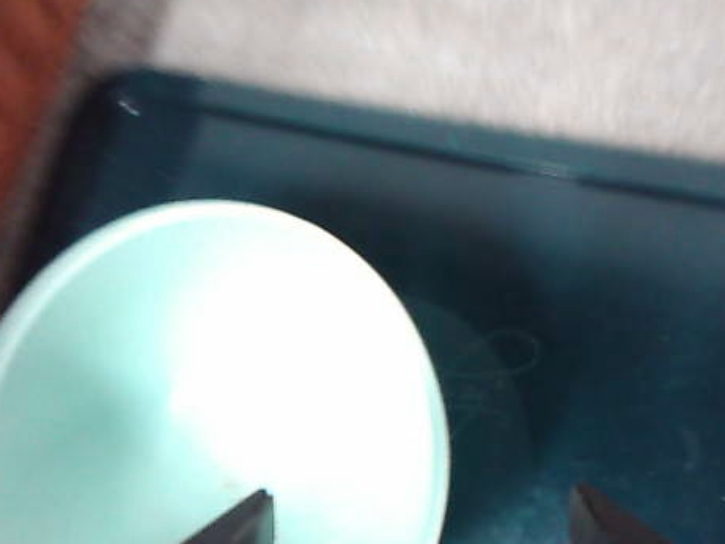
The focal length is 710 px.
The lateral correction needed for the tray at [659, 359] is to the right.
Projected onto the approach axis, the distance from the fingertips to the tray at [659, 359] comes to 0.070 m.
